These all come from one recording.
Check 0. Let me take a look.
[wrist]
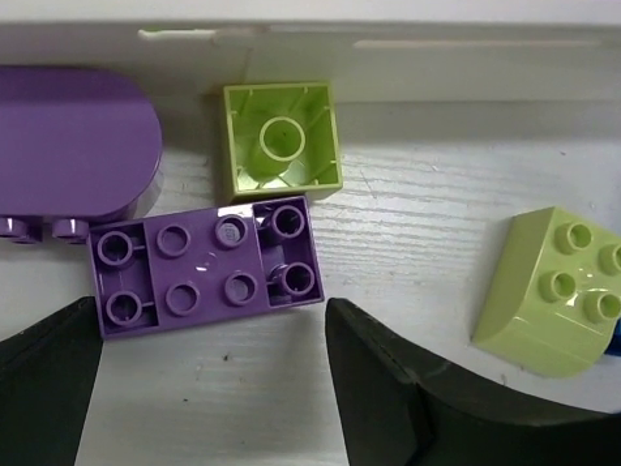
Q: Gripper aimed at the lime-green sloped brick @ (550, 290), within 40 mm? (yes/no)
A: no
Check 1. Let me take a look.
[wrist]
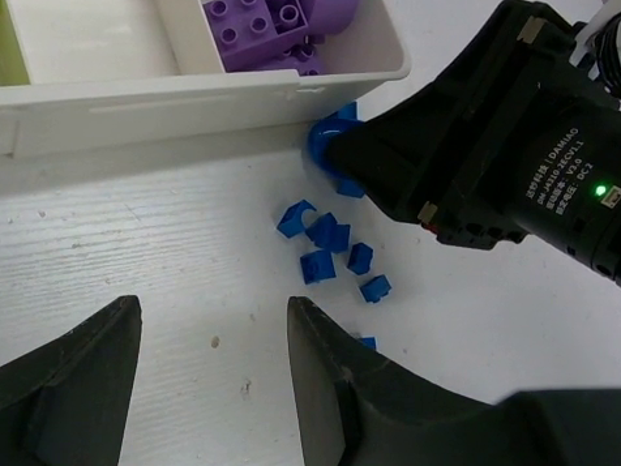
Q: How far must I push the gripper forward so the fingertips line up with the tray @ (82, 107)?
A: 75 mm
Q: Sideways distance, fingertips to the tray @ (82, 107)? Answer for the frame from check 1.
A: left: 51 mm
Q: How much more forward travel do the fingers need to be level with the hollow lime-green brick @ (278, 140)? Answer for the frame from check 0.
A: 40 mm
